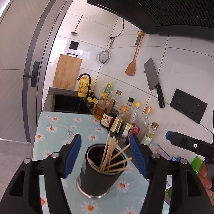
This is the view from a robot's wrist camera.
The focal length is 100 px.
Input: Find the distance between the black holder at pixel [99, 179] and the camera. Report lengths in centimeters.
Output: 18.5
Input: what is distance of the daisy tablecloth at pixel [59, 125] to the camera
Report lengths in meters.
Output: 0.532
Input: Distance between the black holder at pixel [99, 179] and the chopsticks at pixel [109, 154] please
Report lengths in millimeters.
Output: 75
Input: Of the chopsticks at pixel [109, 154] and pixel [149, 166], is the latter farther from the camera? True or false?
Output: false
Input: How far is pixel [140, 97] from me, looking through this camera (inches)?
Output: 23.0
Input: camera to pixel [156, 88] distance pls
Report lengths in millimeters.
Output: 465
